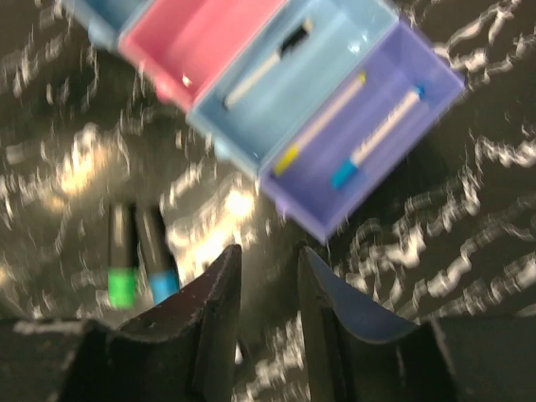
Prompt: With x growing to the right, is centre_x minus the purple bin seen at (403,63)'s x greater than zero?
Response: No.

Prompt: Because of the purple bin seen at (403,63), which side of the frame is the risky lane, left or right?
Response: Right.

